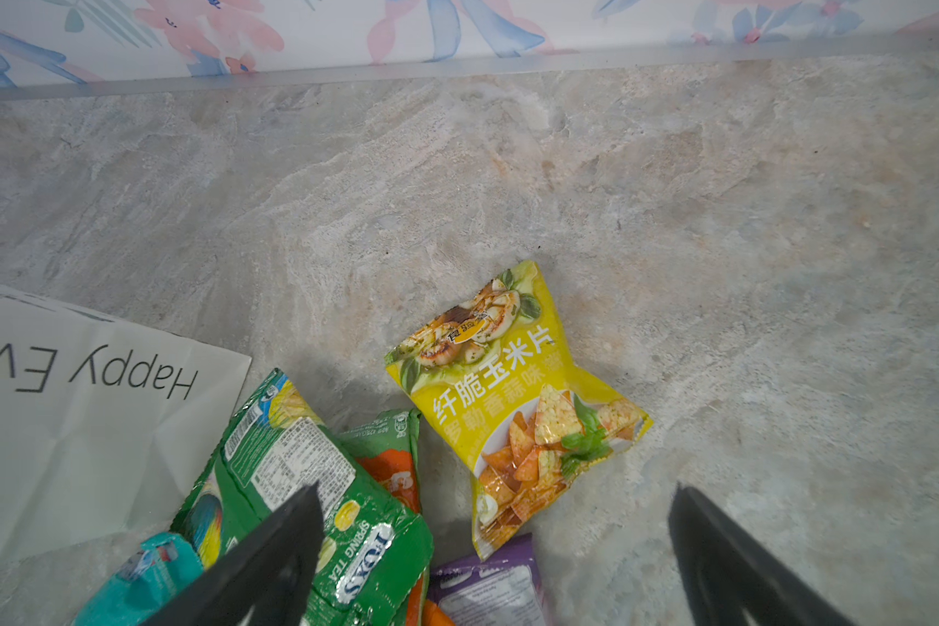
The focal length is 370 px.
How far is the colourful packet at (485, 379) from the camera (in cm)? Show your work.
Physical span ≈ 13.6 cm
Endpoints: (439, 317), (566, 489)
Span in the image = √((566 − 439)² + (489 − 317)²) = 214 px
Depth = focal length × physical span ÷ span in the image = 370 × 13.6 ÷ 214 = 23.5 cm
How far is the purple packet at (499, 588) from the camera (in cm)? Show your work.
Physical span ≈ 6.1 cm
Endpoints: (437, 604), (540, 579)
Span in the image = √((540 − 437)² + (604 − 579)²) = 106 px
Depth = focal length × physical span ÷ span in the image = 370 × 6.1 ÷ 106 = 21.3 cm
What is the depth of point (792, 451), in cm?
23.6
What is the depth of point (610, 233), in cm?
29.7
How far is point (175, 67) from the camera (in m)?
0.438
